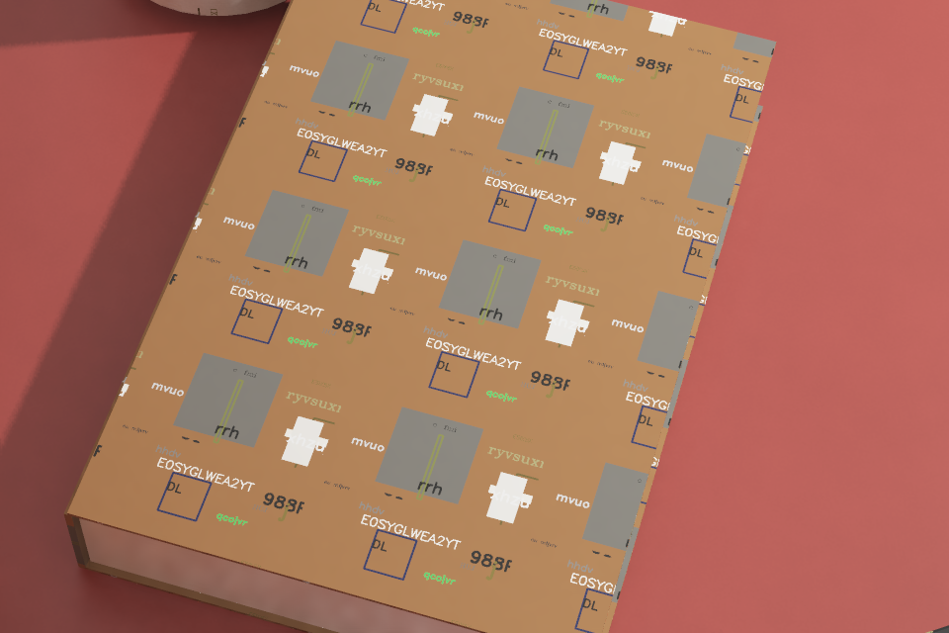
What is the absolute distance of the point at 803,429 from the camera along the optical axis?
0.610 m

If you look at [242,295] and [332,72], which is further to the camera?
[332,72]

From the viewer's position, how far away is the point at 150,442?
0.570 meters

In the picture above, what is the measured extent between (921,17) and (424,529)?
0.235 metres

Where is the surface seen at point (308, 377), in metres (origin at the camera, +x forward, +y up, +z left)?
(0.580, -0.015, 0.041)

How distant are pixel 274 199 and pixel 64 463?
87 millimetres

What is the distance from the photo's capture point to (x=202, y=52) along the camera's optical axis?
26.43 inches

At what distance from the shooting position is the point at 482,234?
60.4 cm

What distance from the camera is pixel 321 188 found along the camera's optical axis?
61.1 centimetres

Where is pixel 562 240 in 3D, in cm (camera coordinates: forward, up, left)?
(60.3, 2.0, -2.3)

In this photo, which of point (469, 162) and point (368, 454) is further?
point (469, 162)

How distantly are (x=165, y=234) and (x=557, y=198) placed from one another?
11.0 centimetres

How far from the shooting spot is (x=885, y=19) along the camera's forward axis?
2.242ft

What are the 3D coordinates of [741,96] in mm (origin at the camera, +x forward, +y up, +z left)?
(629, 59, -72)

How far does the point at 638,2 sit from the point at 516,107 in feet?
0.256

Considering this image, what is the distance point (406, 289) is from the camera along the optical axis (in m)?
0.595

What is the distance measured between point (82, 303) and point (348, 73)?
94mm

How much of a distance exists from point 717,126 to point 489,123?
0.199ft

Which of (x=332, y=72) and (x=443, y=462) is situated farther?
(x=332, y=72)

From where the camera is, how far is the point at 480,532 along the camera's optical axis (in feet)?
1.833

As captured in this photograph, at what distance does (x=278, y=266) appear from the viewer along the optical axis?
59.7 centimetres
